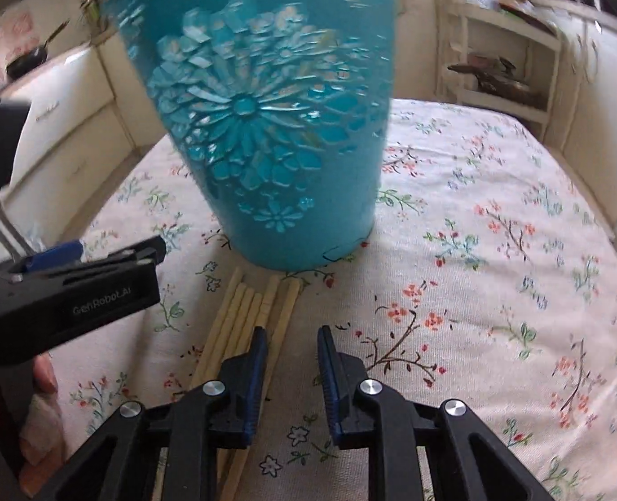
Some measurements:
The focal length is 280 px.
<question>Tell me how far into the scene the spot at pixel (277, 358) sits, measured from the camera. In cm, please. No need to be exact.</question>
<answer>13</answer>
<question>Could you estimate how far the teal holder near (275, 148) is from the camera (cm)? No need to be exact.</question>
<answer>10</answer>
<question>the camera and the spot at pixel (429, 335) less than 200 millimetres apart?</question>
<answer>yes</answer>
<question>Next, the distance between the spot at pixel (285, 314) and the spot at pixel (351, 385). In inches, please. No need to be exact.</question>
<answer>3</answer>
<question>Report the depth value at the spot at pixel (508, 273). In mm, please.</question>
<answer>145</answer>
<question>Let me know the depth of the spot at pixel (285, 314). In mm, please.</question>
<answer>145</answer>
